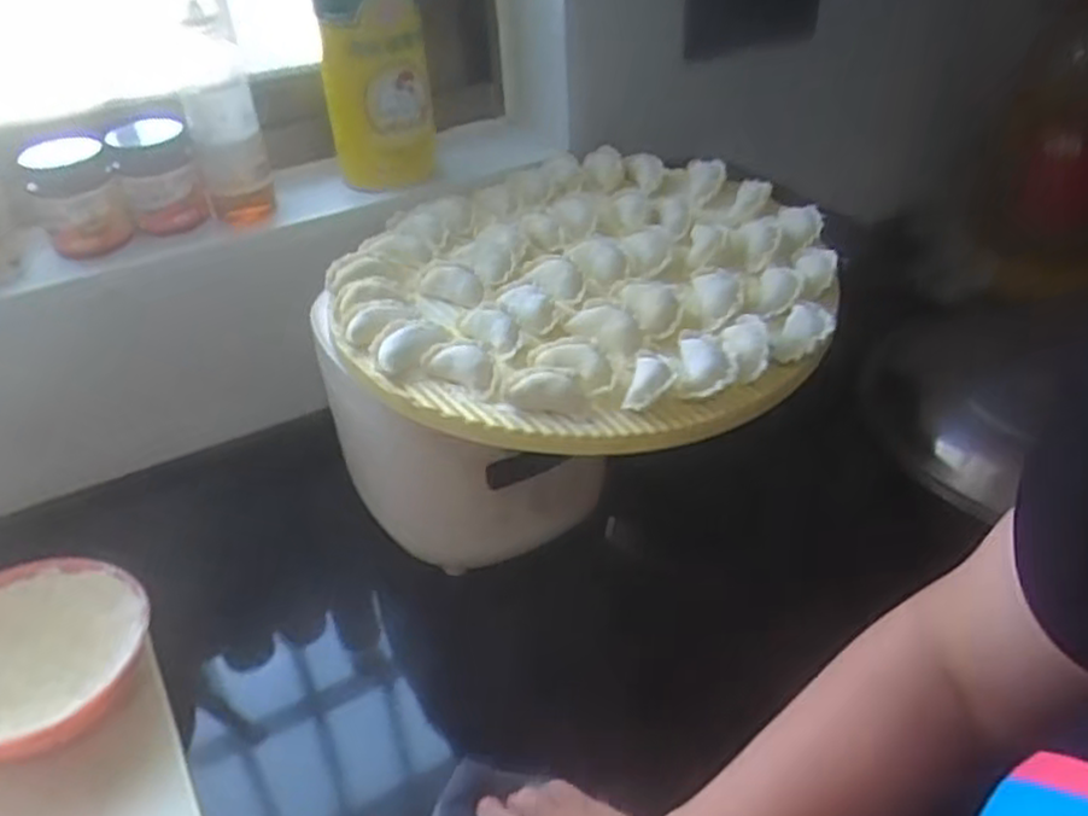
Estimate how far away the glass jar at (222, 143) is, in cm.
74.8
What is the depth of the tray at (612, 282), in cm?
70.1
